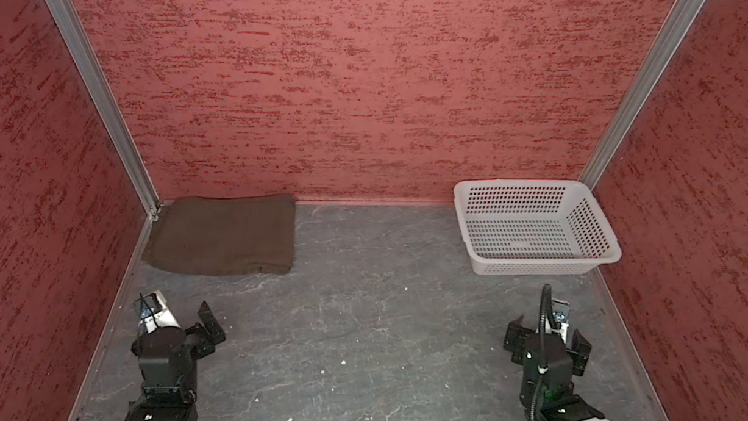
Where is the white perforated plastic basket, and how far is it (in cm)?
(556, 226), 118.1 cm
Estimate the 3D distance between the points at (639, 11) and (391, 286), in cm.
75.8
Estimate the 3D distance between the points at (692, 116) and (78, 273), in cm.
128.7
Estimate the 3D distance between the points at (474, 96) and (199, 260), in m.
0.749
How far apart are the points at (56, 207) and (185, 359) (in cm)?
46.9
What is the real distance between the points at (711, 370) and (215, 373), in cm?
95.0
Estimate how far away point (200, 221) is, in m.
1.206
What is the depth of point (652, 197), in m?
0.971
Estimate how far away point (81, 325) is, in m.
0.952
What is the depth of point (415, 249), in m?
1.145
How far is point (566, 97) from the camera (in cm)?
101.8
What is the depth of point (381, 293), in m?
1.057
